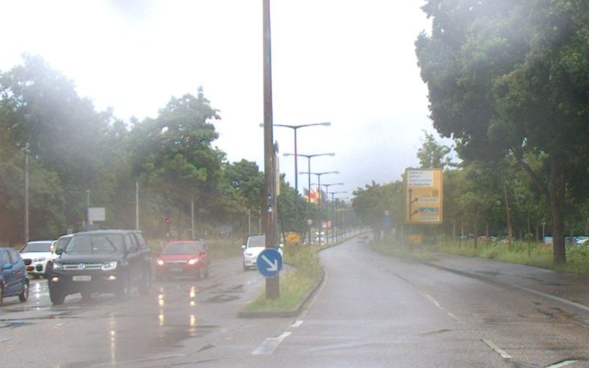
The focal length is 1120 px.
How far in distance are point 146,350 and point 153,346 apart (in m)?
0.16

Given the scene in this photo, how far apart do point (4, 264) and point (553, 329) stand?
15.6m

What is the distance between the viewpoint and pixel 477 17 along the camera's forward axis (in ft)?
157

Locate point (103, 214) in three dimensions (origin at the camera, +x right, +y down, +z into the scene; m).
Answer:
(-11.92, 1.81, 71.50)

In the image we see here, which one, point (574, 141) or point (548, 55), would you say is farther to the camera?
point (574, 141)

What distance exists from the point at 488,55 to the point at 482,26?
226cm

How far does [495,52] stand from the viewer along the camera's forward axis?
40022 millimetres

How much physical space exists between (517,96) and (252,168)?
57.7ft

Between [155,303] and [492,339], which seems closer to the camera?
[492,339]

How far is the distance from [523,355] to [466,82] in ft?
86.5

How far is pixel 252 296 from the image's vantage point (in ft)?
77.2

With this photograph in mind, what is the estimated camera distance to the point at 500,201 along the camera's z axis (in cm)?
7026

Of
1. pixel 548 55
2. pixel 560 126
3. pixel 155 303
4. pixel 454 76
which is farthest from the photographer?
pixel 454 76

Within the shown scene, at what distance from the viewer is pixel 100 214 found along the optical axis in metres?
71.5

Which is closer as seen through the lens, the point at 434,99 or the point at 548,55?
the point at 548,55

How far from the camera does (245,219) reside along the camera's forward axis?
23731mm

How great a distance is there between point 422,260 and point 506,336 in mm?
54534

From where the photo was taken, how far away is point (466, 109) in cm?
4636

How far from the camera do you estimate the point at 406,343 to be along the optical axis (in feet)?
53.4

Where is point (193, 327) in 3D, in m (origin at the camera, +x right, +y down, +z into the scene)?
(-2.08, 2.84, 23.41)

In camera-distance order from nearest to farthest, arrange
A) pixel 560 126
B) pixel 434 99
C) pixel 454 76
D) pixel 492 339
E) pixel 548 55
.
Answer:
pixel 492 339 → pixel 548 55 → pixel 560 126 → pixel 454 76 → pixel 434 99

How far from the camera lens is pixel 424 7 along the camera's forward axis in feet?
168

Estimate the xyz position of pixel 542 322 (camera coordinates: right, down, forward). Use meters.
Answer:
(4.82, 2.57, 21.48)
